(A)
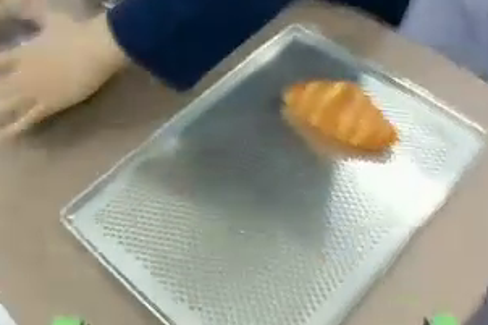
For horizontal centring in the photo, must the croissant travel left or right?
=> left
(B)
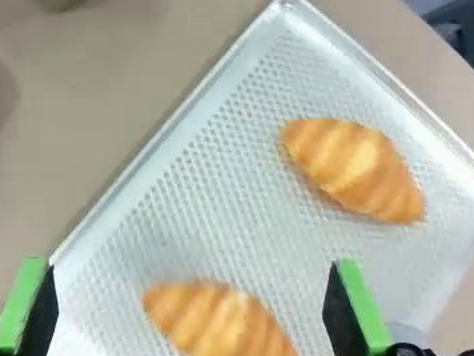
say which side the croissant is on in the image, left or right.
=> right
